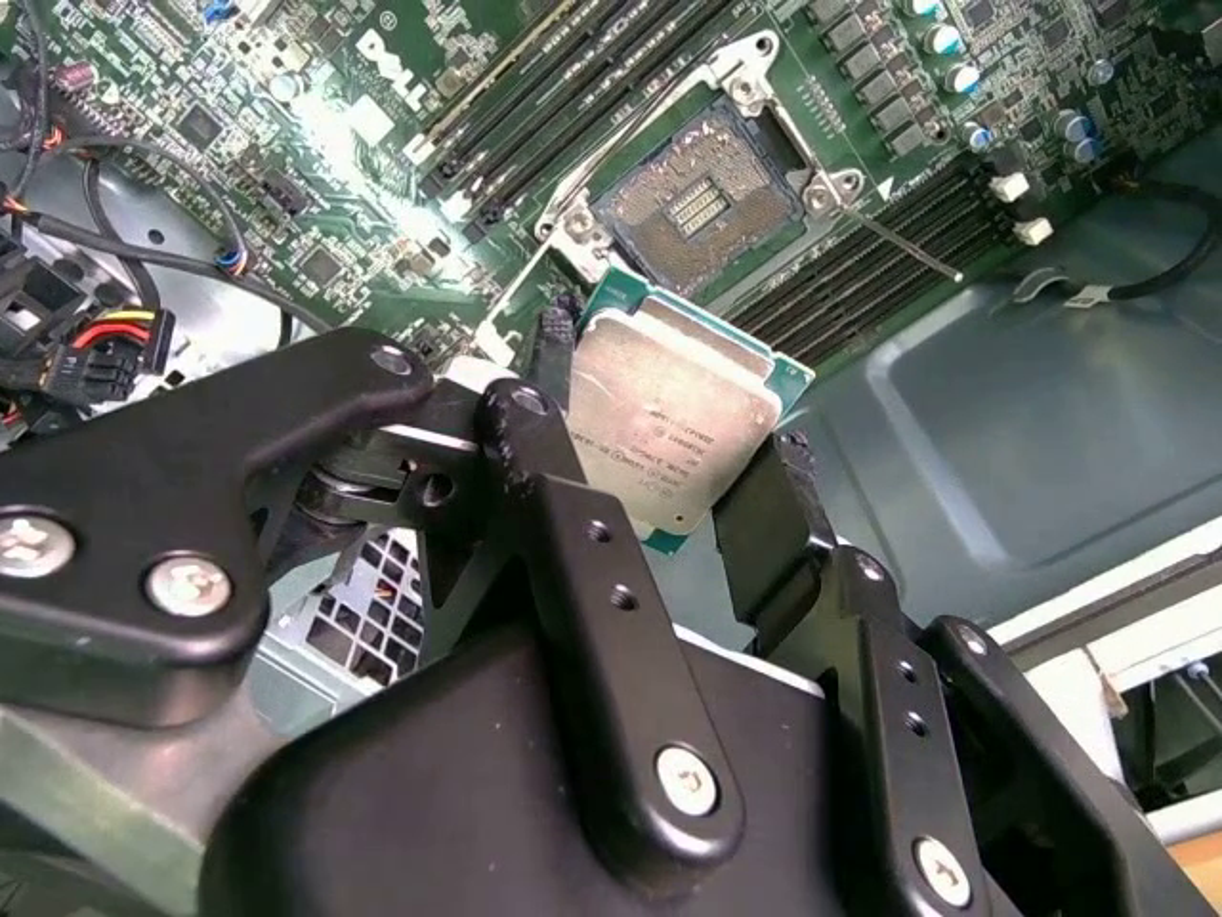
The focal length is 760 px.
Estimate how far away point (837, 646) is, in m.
0.10
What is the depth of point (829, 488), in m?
0.27
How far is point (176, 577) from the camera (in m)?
0.06
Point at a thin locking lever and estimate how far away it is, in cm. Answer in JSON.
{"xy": [898, 239], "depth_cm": 27.6}
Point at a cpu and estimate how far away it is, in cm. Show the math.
Pixel: (669, 432)
Edges: (570, 356), (745, 465)
Size in the image = sqrt((745 - 570)^2 + (465 - 356)^2) = 206 px
Real size ≈ 4.2 cm
Depth = focal length * real size / size in the image = 760 * 4.2 / 206 = 15.5 cm
